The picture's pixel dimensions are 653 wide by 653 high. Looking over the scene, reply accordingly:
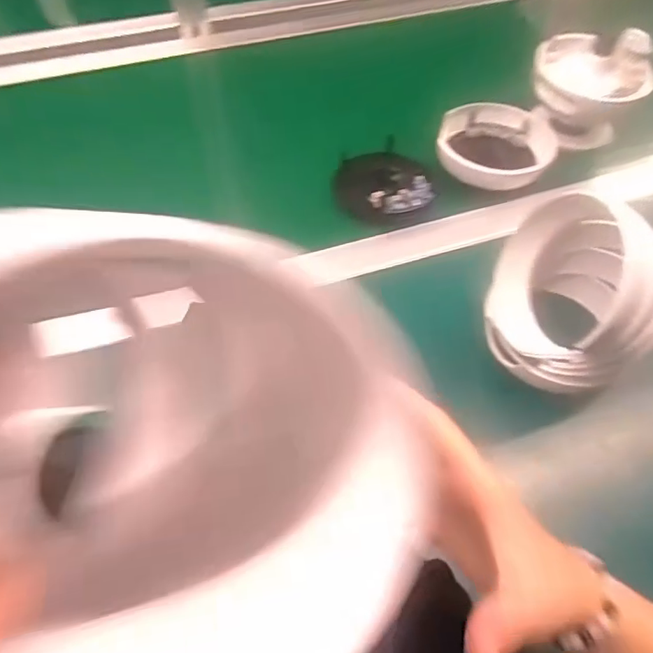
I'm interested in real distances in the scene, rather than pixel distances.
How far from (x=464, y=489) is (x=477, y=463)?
0.013 m

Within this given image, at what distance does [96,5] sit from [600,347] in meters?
1.048

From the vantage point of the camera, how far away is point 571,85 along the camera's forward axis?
56.3 cm

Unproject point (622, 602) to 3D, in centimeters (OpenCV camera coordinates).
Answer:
(14.5, 13.5, 25.2)

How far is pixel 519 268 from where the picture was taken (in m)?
0.412

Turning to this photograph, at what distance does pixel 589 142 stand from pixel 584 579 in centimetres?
54.4

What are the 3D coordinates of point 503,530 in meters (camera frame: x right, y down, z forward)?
(0.078, 0.089, 0.225)

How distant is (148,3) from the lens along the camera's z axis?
986mm

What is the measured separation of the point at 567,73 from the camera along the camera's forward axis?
22.13 inches

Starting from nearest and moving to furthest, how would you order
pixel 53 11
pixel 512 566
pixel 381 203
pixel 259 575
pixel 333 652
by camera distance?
1. pixel 333 652
2. pixel 259 575
3. pixel 512 566
4. pixel 381 203
5. pixel 53 11

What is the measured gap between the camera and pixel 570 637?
9.30 inches

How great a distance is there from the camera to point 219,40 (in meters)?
0.726

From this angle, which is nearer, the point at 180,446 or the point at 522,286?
the point at 180,446

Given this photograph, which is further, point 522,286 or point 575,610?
point 522,286

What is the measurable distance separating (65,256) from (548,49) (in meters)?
0.644

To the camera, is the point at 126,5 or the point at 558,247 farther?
the point at 126,5

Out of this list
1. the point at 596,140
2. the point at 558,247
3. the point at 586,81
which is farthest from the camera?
the point at 596,140

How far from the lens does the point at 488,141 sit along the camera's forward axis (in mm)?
566

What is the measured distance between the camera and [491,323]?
0.414 meters

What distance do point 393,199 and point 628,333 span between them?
25.1 cm

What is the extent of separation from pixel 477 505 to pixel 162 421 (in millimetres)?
142

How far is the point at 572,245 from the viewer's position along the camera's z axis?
1.363ft

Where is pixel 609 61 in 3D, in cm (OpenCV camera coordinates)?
(29.4, -27.6, 53.6)
